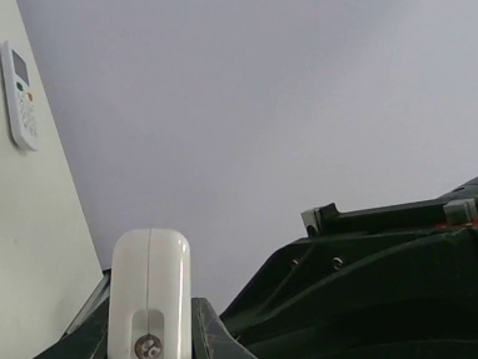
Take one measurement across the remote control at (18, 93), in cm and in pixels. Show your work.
True size ≈ 13.8 cm
Endpoints: (12, 45), (27, 150)
Apparent size = √((27 - 12)² + (150 - 45)²) = 106 px
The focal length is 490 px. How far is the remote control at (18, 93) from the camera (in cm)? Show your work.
Distance = focal length × true size / apparent size = 490 × 13.8 / 106 = 63.8 cm
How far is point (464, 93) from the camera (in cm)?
75.9
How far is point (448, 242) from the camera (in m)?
0.171
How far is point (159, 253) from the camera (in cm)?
10.1
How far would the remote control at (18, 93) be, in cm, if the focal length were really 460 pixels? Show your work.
Distance = focal length × true size / apparent size = 460 × 13.8 / 106 = 59.9 cm
